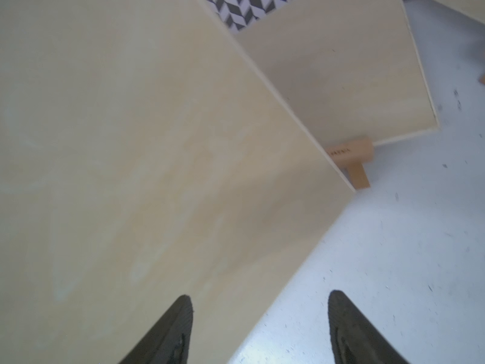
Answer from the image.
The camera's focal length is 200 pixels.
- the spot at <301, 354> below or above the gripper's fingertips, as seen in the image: below
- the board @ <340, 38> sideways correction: right: 14.0 centimetres
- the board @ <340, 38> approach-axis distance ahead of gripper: 30.1 centimetres
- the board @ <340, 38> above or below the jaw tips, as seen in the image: above
